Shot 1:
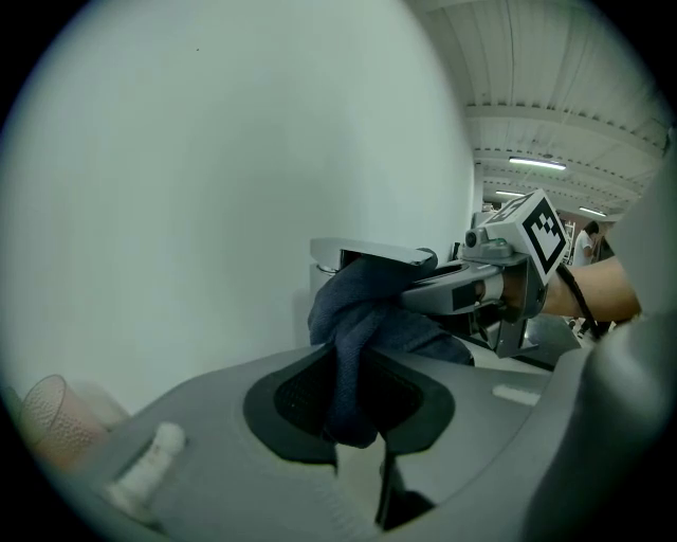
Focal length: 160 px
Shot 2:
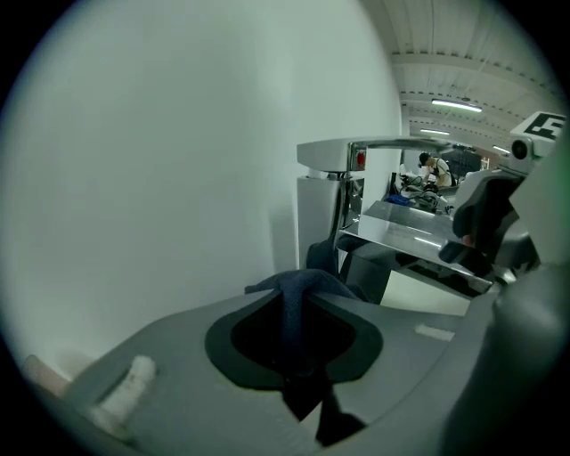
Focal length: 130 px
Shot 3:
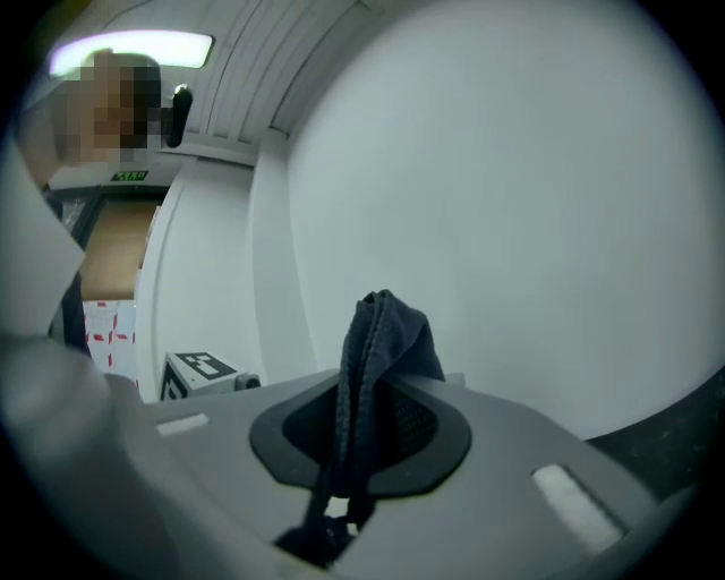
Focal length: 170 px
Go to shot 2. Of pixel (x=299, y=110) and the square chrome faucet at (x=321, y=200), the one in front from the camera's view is the square chrome faucet at (x=321, y=200).
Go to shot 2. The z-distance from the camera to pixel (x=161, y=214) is 7 cm.
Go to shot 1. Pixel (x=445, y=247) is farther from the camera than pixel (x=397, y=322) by 80 cm.
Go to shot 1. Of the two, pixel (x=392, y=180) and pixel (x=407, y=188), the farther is pixel (x=407, y=188).
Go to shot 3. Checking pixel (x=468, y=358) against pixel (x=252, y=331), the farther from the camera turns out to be pixel (x=252, y=331).
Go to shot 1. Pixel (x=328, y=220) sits 21 cm from the camera.
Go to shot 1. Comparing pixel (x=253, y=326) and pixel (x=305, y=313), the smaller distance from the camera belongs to pixel (x=253, y=326).
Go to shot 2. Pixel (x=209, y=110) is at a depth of 7 cm.
